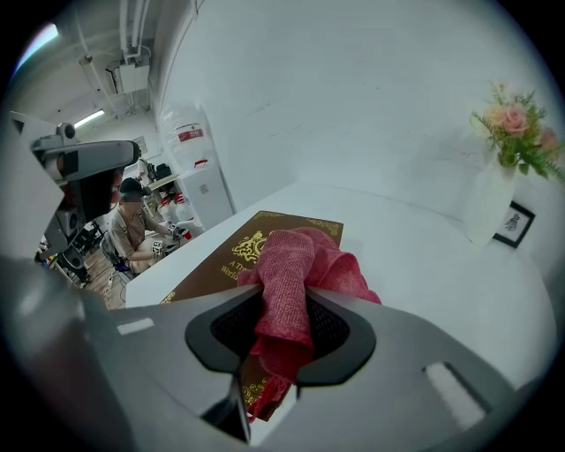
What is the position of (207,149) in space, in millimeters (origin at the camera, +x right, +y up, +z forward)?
(-564, 521, 824)

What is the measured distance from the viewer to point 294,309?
0.074m

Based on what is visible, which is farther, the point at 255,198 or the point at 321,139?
the point at 255,198

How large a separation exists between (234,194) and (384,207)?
0.918 metres

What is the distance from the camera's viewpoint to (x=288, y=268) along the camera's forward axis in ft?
0.309

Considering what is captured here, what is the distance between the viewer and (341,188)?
0.402 metres

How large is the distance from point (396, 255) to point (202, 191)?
106.4 centimetres

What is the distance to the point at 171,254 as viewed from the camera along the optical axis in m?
0.234

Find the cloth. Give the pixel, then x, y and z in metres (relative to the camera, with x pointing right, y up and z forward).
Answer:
(297, 274), at (0.009, -0.040, 0.092)

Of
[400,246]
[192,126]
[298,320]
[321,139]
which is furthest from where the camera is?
[192,126]

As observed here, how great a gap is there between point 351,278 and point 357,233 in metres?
0.145

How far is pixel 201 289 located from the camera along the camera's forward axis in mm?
126

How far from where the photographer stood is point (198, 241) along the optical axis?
264 millimetres

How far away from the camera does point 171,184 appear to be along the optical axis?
327.5cm

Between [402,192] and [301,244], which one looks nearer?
[301,244]

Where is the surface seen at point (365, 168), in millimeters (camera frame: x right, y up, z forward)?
(231, 150, 329)

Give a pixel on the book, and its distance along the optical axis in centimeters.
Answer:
(226, 265), 15.2 centimeters

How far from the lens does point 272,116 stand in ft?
1.413

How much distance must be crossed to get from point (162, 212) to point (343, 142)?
228.4cm
